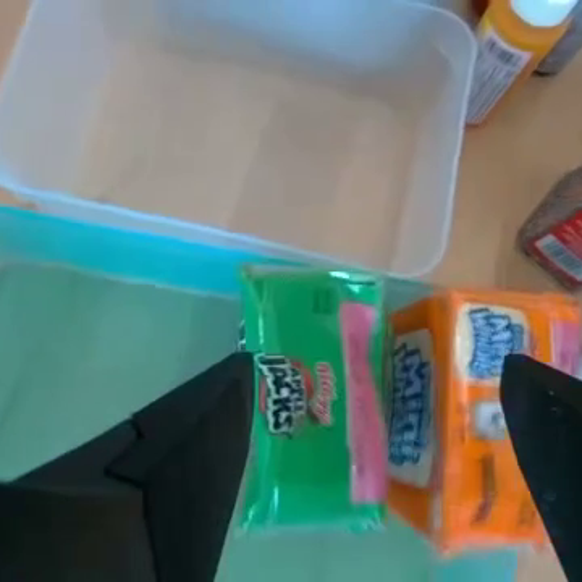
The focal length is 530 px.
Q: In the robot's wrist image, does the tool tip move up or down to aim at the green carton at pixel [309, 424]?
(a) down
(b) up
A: a
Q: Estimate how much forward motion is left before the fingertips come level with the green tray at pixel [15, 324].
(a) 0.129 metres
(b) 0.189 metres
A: a
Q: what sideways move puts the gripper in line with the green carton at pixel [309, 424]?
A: 0.017 metres left.
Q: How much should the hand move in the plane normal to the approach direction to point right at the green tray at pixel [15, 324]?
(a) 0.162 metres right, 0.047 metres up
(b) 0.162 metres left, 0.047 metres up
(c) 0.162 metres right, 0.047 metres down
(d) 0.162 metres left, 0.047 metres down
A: d
